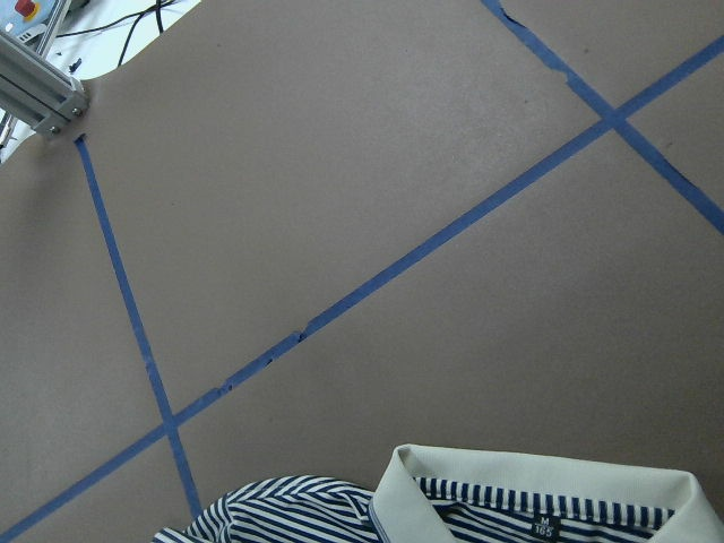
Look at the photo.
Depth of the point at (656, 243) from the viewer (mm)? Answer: 320 mm
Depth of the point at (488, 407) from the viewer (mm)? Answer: 326 mm
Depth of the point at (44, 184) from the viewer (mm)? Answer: 566 mm
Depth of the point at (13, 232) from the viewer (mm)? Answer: 560 mm
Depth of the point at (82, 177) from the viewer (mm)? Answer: 546 mm
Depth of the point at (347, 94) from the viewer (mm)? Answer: 450 mm
